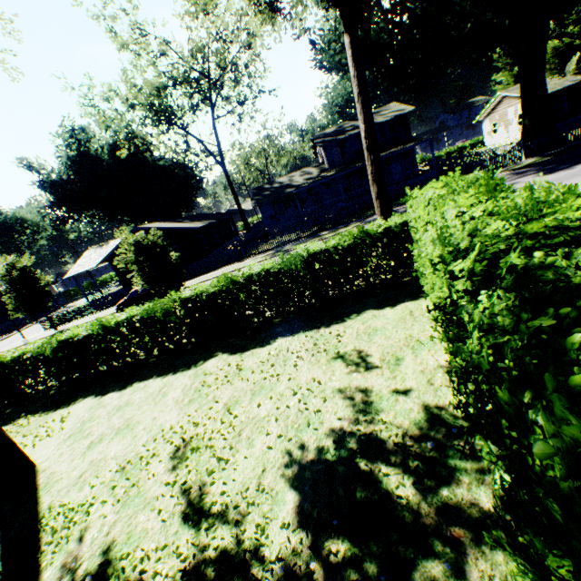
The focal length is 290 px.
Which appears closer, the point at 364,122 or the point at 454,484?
the point at 454,484

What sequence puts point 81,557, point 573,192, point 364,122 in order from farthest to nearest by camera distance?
1. point 364,122
2. point 81,557
3. point 573,192

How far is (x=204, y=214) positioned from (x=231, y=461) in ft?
152

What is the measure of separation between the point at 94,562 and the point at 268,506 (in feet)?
9.66

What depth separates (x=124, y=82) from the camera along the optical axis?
37906mm

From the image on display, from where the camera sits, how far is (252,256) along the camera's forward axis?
2789 cm

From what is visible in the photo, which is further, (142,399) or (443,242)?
(142,399)

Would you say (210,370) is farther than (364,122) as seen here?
No

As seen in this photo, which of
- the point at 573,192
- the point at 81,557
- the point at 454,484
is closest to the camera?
the point at 573,192

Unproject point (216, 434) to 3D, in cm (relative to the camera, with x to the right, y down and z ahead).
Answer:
(-163, 317, 639)

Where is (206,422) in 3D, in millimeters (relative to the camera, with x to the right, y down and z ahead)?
(-1995, 3138, 6902)

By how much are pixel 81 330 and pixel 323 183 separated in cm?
3169

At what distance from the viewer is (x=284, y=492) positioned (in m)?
4.57

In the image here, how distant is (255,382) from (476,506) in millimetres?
5286

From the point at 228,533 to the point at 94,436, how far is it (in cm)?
596

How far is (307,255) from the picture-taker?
1002 centimetres

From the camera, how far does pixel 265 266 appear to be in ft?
33.8

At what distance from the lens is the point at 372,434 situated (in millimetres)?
4980

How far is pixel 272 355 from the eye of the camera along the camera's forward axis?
8.70m

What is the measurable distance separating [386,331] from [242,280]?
17.6ft

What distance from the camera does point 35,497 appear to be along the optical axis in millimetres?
6562

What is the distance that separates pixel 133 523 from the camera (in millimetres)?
5023

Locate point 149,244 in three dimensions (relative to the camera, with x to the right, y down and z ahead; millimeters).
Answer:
(-7020, -2280, 14445)
